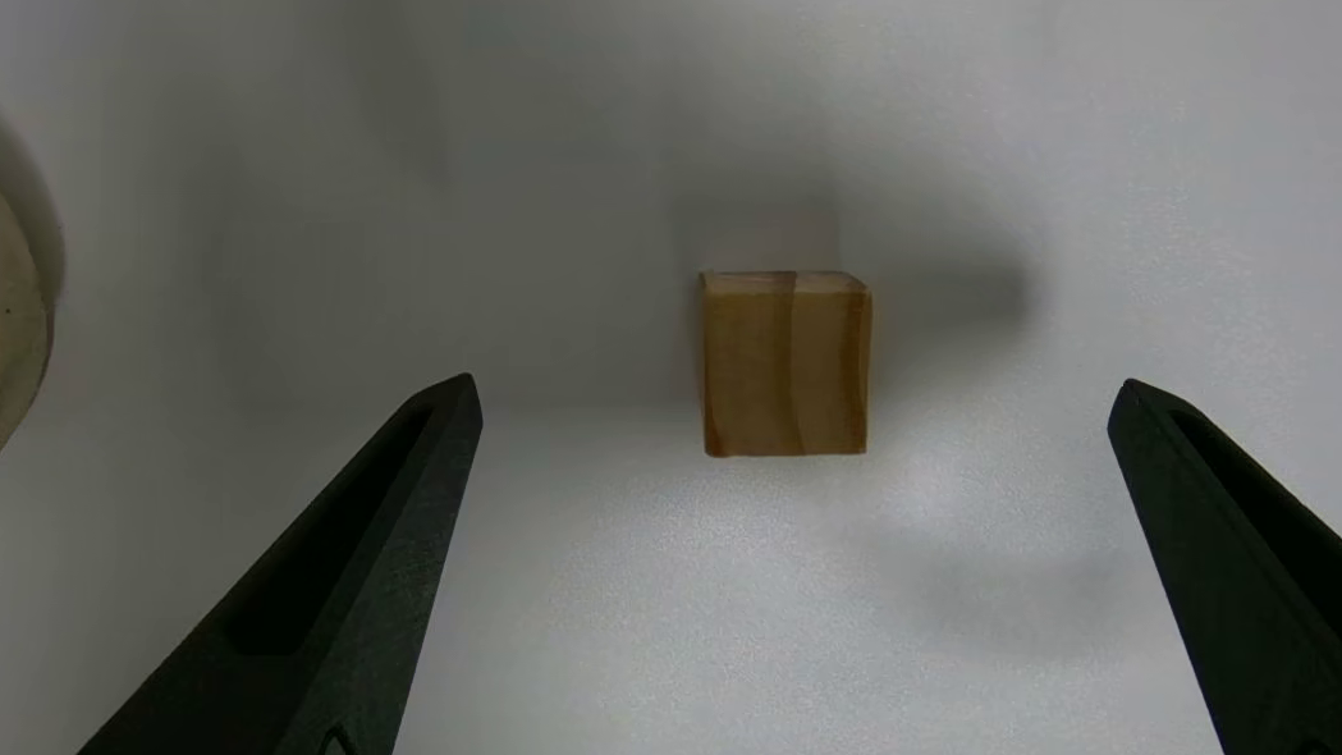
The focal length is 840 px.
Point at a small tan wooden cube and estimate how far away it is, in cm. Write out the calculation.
Location: (784, 317)
Endpoints: (704, 364), (868, 364)
Span in the image = 868 - 704 = 164 px
True span ≈ 2.5 cm
Distance = focal length · true span / span in the image = 840 · 2.5 / 164 = 12.8 cm
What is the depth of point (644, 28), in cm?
13.3
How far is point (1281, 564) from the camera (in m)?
0.090
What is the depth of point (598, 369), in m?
0.149
